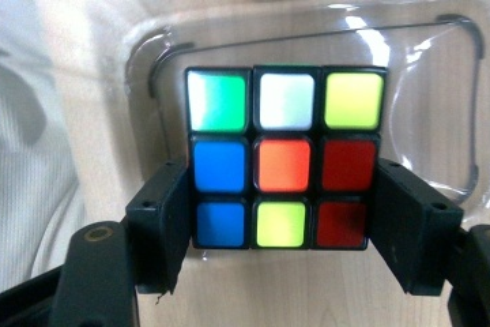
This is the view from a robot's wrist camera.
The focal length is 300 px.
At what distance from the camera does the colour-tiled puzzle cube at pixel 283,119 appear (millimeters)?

About 86 millimeters

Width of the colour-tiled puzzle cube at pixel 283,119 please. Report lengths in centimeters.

About 5.6 centimeters

